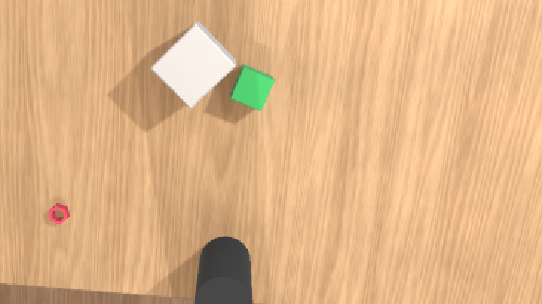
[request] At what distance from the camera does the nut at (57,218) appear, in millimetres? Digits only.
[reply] 402
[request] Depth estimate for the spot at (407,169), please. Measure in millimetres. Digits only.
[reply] 412
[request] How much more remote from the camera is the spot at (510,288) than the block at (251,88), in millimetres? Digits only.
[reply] 74
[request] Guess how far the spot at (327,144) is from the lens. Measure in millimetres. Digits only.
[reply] 404
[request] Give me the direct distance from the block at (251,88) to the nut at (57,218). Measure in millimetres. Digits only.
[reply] 174
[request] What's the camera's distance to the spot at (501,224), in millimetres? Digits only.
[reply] 427
